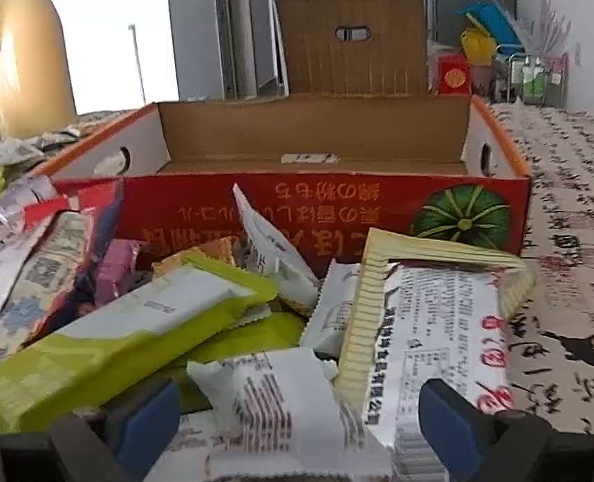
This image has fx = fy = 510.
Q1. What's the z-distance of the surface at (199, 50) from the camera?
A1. 312.9 cm

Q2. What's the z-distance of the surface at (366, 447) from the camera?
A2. 16.1 cm

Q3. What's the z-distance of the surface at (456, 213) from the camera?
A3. 27.7 cm

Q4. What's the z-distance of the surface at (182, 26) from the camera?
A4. 283.6 cm

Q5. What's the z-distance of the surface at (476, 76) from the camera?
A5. 205.7 cm

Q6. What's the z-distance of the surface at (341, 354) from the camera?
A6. 22.0 cm

